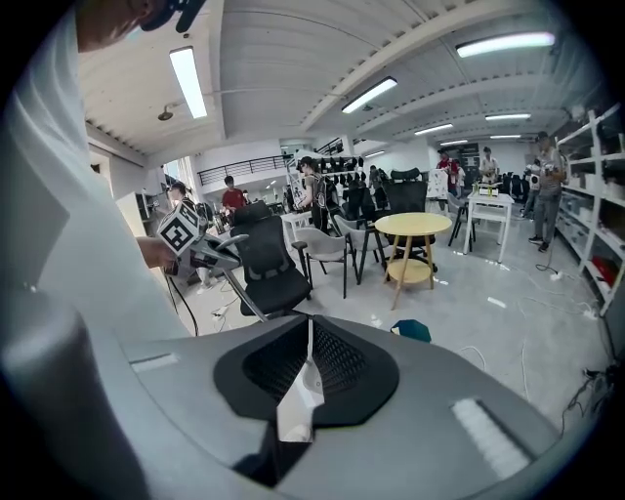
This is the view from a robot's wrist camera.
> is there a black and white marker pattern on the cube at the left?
yes, there is
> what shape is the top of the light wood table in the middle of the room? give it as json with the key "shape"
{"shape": "round"}
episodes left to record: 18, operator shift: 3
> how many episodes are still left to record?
there are 18 episodes left to record.
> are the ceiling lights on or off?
the ceiling lights are on.
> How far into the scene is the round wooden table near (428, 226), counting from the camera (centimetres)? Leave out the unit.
87
